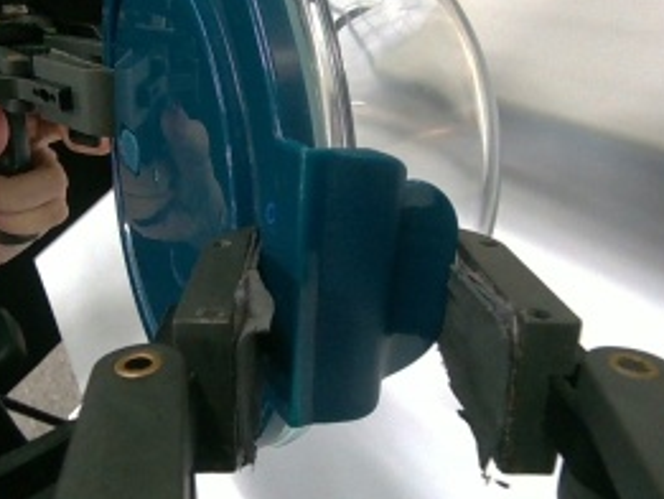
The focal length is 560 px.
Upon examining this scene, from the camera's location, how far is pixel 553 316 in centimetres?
7.3

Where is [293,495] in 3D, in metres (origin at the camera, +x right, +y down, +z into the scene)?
(-0.018, 0.112, 0.252)

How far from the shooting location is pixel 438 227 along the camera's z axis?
9.1 cm

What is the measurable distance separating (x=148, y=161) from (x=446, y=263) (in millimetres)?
126

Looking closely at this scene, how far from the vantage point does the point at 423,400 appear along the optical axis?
0.25 meters

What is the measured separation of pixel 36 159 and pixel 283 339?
237 millimetres

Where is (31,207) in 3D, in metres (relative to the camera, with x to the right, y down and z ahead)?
(-0.151, -0.021, 0.268)

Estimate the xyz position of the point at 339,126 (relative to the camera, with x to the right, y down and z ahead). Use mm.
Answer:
(1, -21, 92)

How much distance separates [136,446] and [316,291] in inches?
1.46

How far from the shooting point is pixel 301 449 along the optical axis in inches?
10.39

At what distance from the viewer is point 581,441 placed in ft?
0.23

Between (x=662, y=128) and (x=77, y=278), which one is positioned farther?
(x=77, y=278)

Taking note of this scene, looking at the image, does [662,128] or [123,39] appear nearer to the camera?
[123,39]

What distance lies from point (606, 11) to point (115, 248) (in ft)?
1.25

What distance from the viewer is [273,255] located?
0.09m

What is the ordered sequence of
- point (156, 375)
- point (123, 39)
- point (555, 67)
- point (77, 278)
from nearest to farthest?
1. point (156, 375)
2. point (123, 39)
3. point (555, 67)
4. point (77, 278)

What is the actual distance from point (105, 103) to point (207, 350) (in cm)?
16.3

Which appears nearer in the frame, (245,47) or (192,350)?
(192,350)

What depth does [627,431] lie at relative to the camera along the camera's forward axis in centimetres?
5.9

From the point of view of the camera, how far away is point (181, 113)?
14.8 cm

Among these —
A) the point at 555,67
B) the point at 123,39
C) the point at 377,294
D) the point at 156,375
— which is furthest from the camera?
the point at 555,67

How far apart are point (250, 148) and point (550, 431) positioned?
2.55 inches

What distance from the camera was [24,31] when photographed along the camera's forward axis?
0.783 feet
